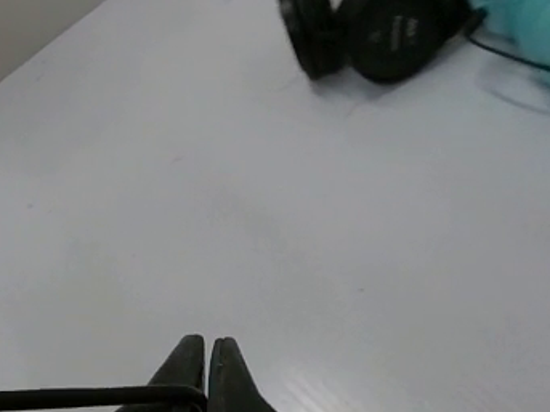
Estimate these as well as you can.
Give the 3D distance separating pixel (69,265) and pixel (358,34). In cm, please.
About 25 centimeters.
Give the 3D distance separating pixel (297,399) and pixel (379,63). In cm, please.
About 23 centimeters.
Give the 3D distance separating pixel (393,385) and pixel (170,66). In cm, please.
About 36 centimeters.
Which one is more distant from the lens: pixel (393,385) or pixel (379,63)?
It's pixel (379,63).
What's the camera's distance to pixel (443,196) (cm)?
I'd say 37 centimeters.
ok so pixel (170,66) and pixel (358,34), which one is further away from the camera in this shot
Pixel (170,66) is more distant.
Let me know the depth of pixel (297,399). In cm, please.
Around 32 centimeters.
